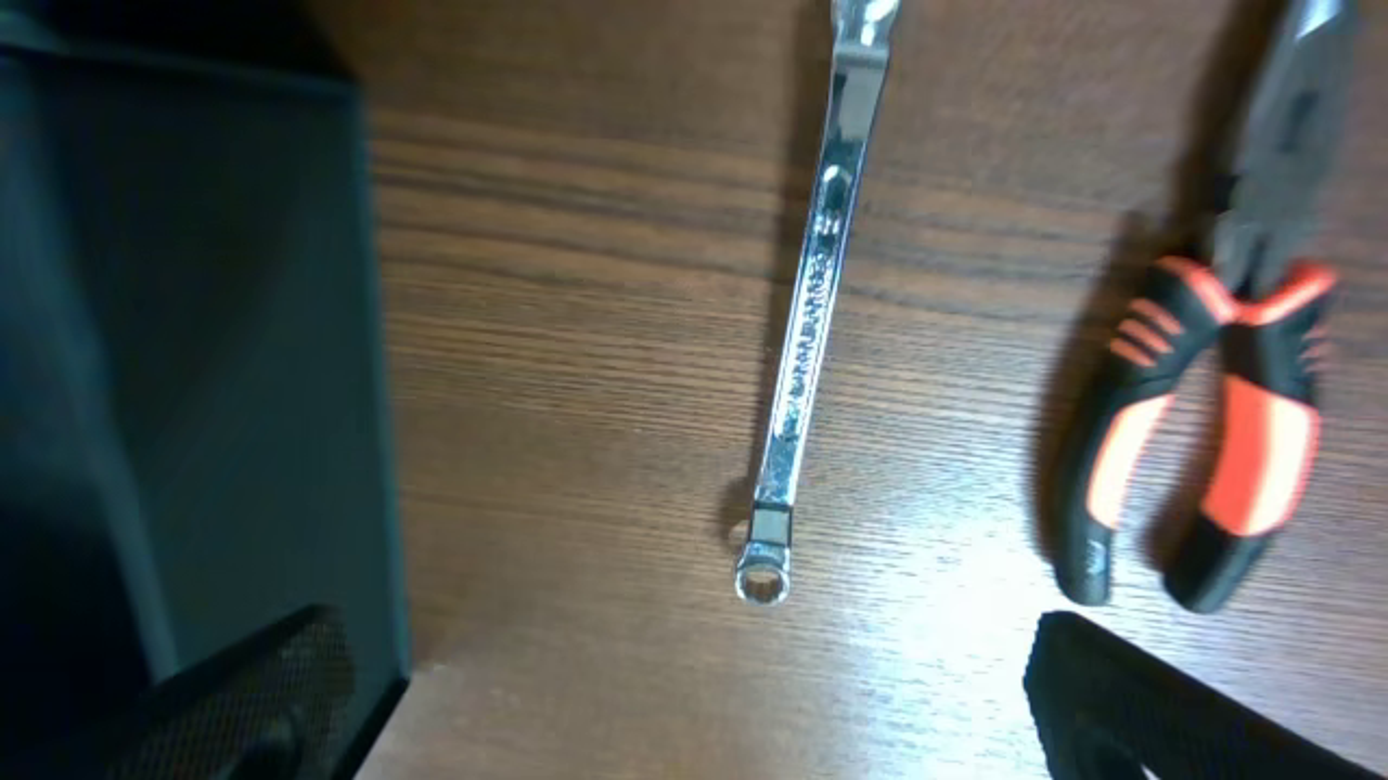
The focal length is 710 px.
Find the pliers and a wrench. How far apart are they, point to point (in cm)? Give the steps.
Pliers: pixel (1245, 300), depth ≈ 15.5 cm
Wrench: pixel (768, 542), depth ≈ 18.9 cm
Gap across the image ≈ 11.9 cm
Depth gap = 18.9 − 15.5 = 3.4 cm
Distance = √(gap across the image² + depth gap²) = √(11.9² + 3.4²) = 12.4 cm
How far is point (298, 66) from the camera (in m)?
0.164
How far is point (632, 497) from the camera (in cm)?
20.1
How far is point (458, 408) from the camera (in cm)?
19.5
